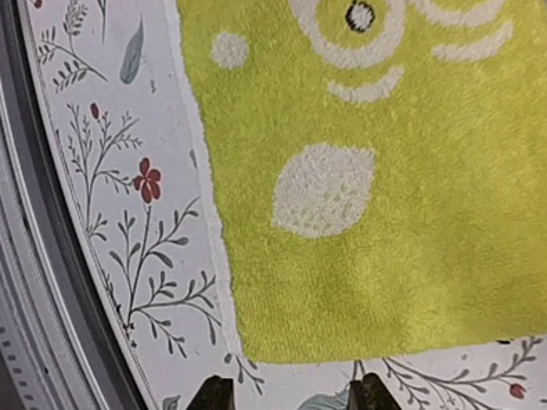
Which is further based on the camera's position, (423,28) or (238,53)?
(238,53)

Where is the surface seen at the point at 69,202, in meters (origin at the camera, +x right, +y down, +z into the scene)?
(-0.111, 0.001, 0.242)

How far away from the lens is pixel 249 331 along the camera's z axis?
170 millimetres

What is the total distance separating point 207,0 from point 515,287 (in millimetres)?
140

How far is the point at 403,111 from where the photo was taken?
0.132 meters

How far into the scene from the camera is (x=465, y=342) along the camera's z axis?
135mm

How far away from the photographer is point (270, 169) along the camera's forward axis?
0.158m

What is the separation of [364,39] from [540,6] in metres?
0.053

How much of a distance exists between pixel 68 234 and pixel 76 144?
7.3cm

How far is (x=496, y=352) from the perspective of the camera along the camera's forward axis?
14.2 centimetres

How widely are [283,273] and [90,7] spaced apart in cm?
16.4

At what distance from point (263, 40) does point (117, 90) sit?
0.092 meters

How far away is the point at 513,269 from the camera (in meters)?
0.122

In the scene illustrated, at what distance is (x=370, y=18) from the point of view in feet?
0.430

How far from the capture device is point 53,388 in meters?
0.291

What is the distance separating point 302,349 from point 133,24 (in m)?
0.156

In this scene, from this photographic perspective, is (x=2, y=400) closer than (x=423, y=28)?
No

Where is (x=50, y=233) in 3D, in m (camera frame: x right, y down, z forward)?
(-0.137, 0.020, 0.270)

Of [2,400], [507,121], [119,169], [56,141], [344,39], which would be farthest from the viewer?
[2,400]

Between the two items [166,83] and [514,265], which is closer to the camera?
[514,265]

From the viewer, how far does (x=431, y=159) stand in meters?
0.130

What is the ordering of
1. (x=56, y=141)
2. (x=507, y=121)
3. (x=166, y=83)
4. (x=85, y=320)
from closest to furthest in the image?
(x=507, y=121) → (x=166, y=83) → (x=56, y=141) → (x=85, y=320)

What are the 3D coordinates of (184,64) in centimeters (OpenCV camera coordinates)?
(-3.3, -5.2, 16.9)
